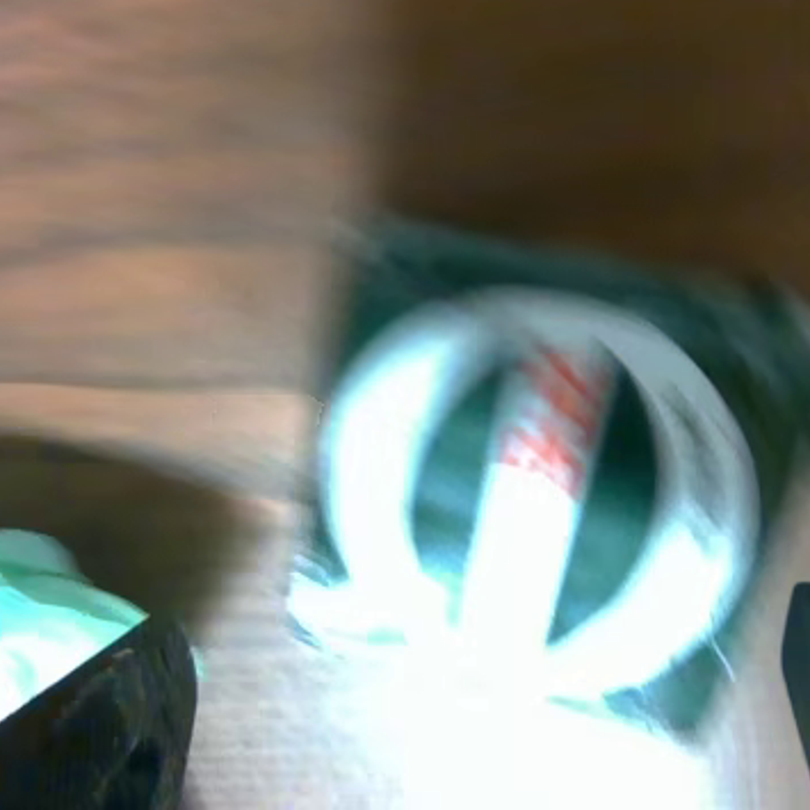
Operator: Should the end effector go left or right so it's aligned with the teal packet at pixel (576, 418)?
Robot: right
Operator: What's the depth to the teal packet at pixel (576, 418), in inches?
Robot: 4
